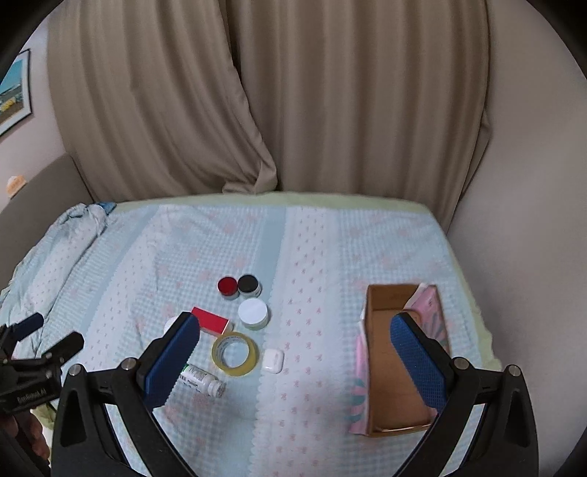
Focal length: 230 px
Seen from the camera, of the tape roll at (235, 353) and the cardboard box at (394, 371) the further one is the tape roll.
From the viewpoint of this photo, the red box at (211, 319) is 49.2cm away.
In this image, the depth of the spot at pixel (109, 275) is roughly 62.4cm.
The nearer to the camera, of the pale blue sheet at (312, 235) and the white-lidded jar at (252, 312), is the white-lidded jar.
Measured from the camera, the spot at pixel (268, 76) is 64.2cm away.
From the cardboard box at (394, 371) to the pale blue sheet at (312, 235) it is 47.1cm.
